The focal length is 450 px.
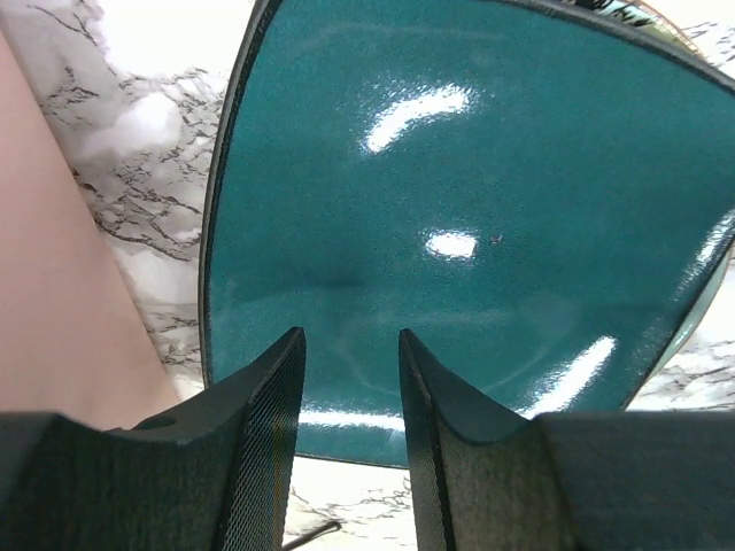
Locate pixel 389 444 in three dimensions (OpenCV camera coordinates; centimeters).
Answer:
(0.9, 7.3, 19.9)

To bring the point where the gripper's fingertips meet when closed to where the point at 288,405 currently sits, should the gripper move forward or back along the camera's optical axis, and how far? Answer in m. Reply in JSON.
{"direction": "back", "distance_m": 0.032}

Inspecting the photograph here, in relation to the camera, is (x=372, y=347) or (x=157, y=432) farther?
(x=372, y=347)

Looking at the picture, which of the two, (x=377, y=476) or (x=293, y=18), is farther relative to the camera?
(x=377, y=476)

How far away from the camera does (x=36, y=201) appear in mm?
144

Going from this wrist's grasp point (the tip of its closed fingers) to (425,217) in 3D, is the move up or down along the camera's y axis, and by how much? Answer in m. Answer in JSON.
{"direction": "up", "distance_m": 0.041}

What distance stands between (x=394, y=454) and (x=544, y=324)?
0.287ft

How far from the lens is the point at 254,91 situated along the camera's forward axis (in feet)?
0.413

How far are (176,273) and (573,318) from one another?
16.8 cm

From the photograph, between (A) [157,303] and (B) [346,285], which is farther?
(A) [157,303]

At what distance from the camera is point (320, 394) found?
0.600 feet

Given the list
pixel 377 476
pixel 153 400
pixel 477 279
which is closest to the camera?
pixel 477 279

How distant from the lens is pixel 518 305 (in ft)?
0.575

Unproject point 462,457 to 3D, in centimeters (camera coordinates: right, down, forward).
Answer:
(0.9, 1.7, 4.4)

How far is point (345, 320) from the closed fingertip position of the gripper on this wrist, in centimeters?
2.2

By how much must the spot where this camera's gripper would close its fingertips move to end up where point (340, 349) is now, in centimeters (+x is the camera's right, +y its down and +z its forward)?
(-0.5, 0.8, 2.7)

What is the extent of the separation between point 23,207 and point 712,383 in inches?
12.81

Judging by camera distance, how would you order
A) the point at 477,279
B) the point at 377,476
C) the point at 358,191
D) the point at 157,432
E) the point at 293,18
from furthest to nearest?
1. the point at 377,476
2. the point at 477,279
3. the point at 358,191
4. the point at 293,18
5. the point at 157,432

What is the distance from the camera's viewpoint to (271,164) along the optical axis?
139mm

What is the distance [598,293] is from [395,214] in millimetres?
87

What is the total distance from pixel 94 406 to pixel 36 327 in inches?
1.36

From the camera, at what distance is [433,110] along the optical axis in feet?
0.454

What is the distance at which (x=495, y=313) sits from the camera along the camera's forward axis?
0.579 ft

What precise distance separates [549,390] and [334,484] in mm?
142

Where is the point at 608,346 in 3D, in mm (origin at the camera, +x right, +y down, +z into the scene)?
(98, 27, 184)

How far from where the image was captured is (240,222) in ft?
0.481

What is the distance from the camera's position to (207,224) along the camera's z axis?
14.5cm
